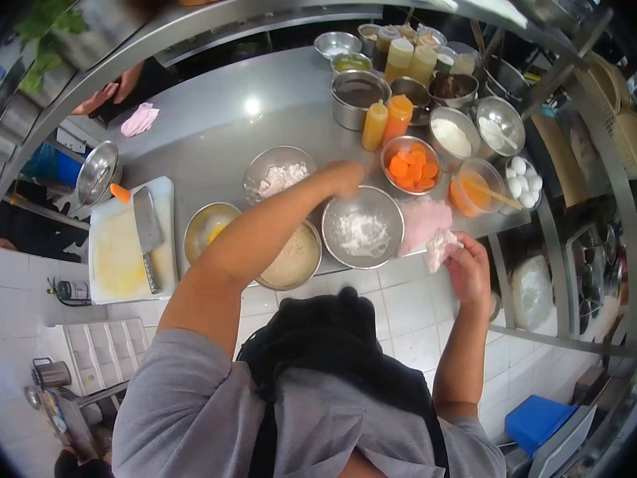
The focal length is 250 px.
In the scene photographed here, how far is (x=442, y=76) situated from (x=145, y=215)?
3.053ft

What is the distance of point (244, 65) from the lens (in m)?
0.692

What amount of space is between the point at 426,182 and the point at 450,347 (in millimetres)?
383

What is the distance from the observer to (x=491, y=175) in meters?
0.532

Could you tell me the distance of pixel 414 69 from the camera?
22.06 inches

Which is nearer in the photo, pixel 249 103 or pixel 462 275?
pixel 462 275

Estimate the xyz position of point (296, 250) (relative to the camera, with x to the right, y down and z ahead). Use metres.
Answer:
(-0.046, 0.024, 0.506)

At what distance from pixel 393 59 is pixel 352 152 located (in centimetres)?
33.5

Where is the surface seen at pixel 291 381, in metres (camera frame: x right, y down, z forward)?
(-0.031, 0.171, 0.258)

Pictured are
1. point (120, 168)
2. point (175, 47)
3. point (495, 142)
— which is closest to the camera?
point (495, 142)

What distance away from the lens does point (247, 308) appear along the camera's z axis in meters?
1.344

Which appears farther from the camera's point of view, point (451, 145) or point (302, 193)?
point (451, 145)

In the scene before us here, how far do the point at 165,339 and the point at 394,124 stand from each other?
58.3cm

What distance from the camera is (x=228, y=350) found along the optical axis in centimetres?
23.2

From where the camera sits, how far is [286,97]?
68.4cm

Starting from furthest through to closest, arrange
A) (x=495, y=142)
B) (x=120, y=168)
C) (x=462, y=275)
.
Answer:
(x=120, y=168), (x=495, y=142), (x=462, y=275)

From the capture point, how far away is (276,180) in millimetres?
571

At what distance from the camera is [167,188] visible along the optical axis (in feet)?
1.919

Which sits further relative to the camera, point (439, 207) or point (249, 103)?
point (249, 103)

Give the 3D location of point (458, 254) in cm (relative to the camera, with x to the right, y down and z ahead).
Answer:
(21.3, 2.5, 32.9)

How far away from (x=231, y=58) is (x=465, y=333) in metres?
2.319

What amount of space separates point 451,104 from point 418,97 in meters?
0.118

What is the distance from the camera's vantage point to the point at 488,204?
0.566 m
